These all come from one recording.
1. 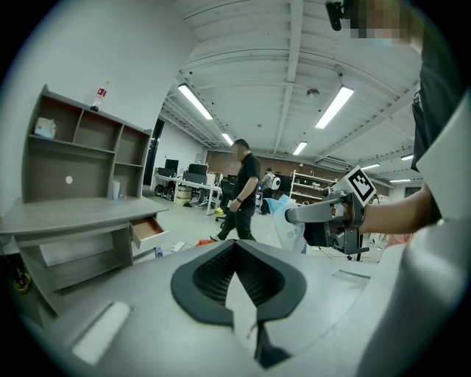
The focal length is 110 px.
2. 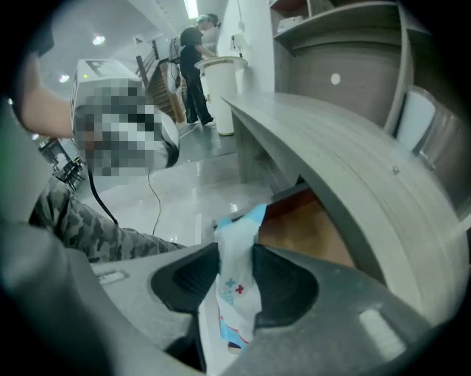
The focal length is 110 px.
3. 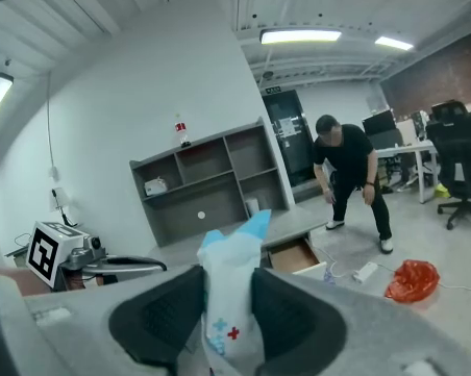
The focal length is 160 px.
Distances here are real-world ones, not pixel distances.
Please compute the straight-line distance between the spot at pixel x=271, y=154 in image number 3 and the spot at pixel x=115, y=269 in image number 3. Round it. about 3 feet
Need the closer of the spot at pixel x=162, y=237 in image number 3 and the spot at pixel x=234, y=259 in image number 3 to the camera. the spot at pixel x=234, y=259 in image number 3
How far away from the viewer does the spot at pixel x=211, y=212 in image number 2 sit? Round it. about 3 feet
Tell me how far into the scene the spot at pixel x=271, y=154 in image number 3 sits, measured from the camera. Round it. about 3 feet
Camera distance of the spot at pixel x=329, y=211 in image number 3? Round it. about 8 feet
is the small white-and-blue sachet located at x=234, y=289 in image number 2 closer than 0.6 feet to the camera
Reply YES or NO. YES
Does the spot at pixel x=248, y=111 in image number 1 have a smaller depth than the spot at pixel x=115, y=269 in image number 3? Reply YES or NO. NO
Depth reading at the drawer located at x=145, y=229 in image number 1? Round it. about 2 feet
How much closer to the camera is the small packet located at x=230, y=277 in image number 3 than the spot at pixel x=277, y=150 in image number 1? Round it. 15 feet
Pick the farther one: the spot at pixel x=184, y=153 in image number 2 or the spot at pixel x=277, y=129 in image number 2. the spot at pixel x=184, y=153 in image number 2
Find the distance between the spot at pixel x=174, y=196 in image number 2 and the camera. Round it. about 3 feet
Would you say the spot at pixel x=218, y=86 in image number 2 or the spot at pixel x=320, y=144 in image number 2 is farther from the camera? the spot at pixel x=218, y=86 in image number 2
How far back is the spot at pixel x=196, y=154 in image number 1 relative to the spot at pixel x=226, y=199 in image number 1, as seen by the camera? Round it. about 10 feet
